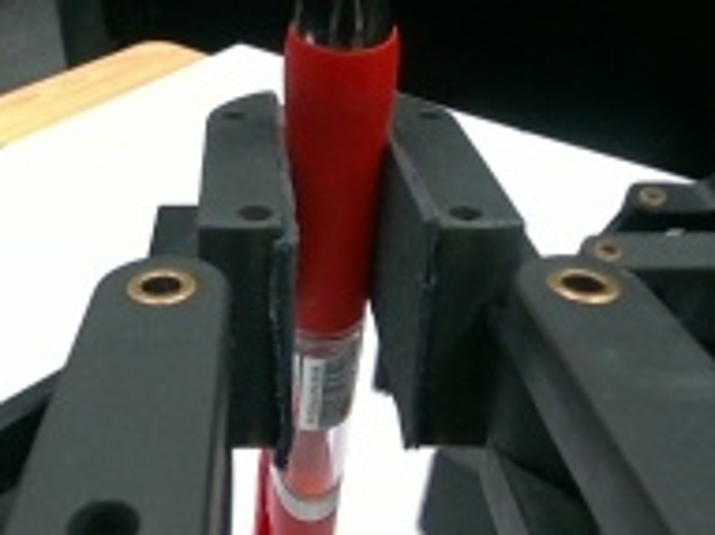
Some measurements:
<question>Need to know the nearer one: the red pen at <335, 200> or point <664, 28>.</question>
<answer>red pen at <335, 200></answer>
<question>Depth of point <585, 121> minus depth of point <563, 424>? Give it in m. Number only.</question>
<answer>0.972</answer>
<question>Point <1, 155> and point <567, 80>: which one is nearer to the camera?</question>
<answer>point <1, 155></answer>
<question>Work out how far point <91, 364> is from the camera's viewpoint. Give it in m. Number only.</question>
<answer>0.063</answer>
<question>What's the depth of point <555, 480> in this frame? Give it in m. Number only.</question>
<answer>0.079</answer>
